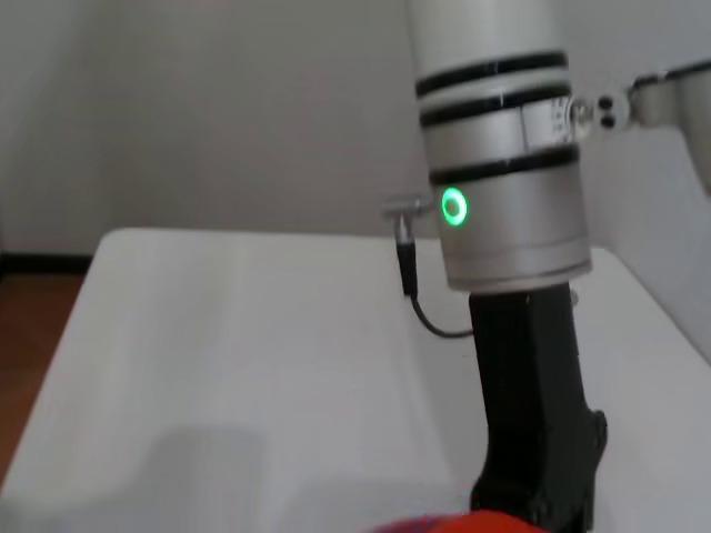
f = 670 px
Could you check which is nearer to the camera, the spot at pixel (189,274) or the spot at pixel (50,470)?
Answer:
In this photo, of the spot at pixel (189,274) and the spot at pixel (50,470), the one closer to the camera is the spot at pixel (50,470).
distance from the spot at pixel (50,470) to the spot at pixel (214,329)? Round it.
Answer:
The spot at pixel (50,470) and the spot at pixel (214,329) sit about 18 cm from each other.
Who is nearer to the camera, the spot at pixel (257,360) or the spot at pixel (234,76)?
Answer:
Between the spot at pixel (234,76) and the spot at pixel (257,360), the nearer to the camera turns out to be the spot at pixel (257,360).
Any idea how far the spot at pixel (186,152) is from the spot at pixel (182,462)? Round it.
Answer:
Going straight from the spot at pixel (186,152) to the spot at pixel (182,462) covers 108 cm.
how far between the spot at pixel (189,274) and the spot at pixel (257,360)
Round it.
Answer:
Straight-line distance, the spot at pixel (189,274) to the spot at pixel (257,360): 15 cm.
